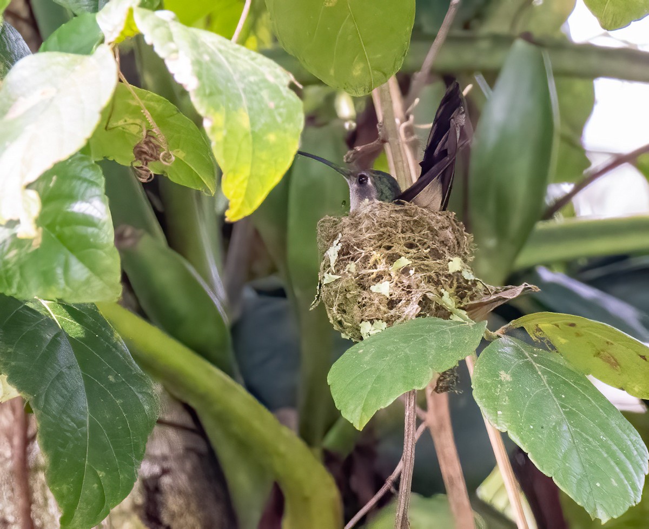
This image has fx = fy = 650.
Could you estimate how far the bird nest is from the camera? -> 21.4 cm
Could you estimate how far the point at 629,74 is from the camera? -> 33.7 cm
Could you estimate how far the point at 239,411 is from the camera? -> 27.3 cm
